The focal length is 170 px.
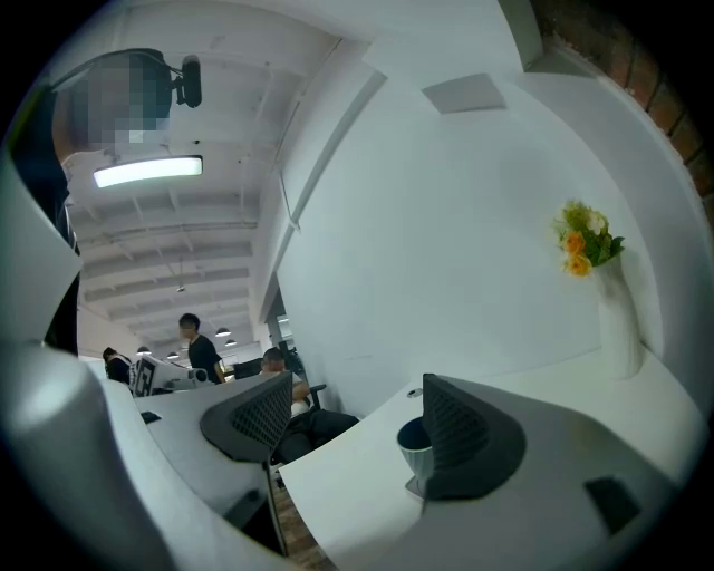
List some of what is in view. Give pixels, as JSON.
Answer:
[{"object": "cup", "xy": [414, 442]}]

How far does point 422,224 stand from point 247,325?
19.028 feet

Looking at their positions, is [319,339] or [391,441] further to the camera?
[319,339]

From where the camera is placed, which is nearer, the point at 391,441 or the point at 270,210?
the point at 391,441

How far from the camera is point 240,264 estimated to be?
12.573 ft

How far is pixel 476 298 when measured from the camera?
46.2 centimetres

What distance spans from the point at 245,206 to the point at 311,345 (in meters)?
2.528

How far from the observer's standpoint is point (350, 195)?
837 mm

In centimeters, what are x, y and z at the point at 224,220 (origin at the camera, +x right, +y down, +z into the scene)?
(-224.7, -114.3, 226.6)

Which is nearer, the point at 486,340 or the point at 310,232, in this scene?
the point at 486,340

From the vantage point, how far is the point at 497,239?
1.273 ft

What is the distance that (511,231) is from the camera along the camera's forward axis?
13.82 inches

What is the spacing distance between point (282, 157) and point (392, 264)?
5.819 feet

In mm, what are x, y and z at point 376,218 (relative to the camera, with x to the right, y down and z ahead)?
(80, -321, 731)

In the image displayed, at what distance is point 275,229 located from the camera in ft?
5.953

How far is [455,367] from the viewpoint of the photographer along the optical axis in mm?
535

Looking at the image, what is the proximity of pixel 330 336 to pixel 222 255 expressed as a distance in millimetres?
3600

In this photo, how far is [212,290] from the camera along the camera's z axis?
12.819ft
